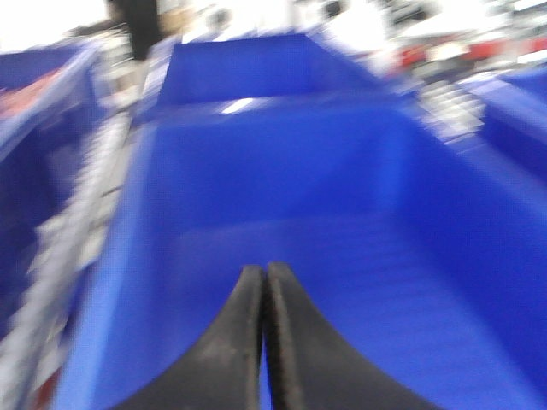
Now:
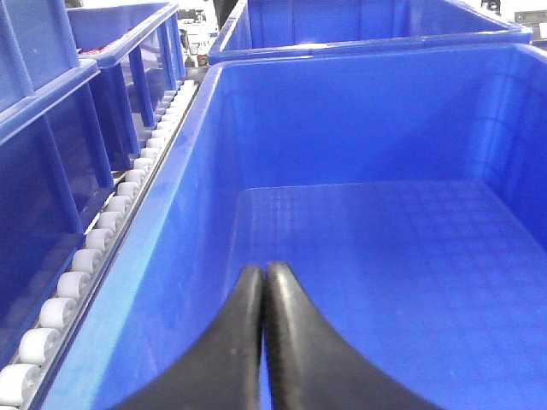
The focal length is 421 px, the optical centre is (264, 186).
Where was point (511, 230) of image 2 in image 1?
[411, 258]
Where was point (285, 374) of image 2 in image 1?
on the gripper
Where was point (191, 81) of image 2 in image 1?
[122, 115]
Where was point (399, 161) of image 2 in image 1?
[319, 201]
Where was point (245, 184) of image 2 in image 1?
[183, 230]
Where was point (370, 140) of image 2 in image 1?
[293, 185]
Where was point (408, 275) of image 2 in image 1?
[330, 308]
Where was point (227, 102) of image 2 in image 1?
[161, 160]
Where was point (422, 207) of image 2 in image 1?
[340, 242]
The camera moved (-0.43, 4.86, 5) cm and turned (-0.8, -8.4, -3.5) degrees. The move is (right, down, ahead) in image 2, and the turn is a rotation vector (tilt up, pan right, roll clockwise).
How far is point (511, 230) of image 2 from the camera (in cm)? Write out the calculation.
In image 1: (411, 258)
Lens distortion: small
Without the rotation = (411, 258) rotated by (0.8, 8.4, 3.5) degrees = (479, 268)
Disparity in y = 268 − 230 = 38 px
Pixels from centre = 268 − 186 = 82 px
Depth = (focal length × move down − pixels from centre × move ahead) / disparity = (421 × 4.86 − 82 × 5) / 38 = (2046.06 − 410) / 38 = 1636.06 / 38 = 43.1 cm
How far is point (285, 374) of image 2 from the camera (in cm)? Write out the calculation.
In image 1: it moves with the camera, so can't triangulate
Depth ≈ 7.0 cm
